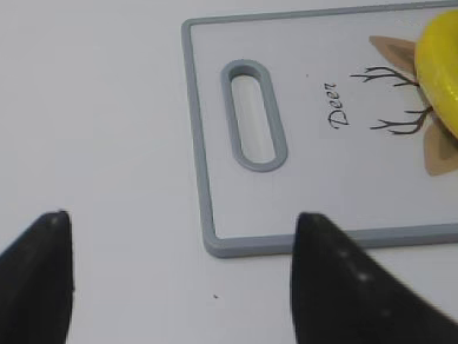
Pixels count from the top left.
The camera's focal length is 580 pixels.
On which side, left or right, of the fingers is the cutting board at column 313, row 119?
From what I can see, right.
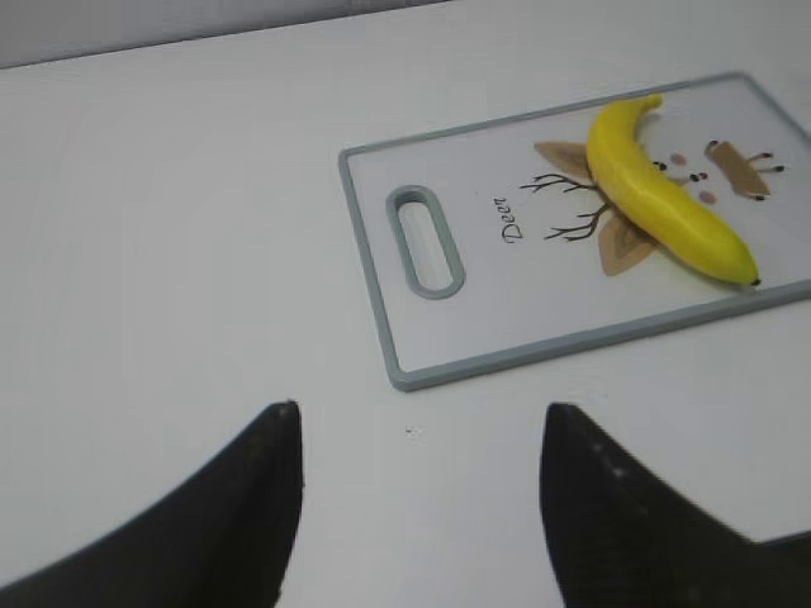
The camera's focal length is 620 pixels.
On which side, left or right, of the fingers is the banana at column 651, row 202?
From what I can see, right.
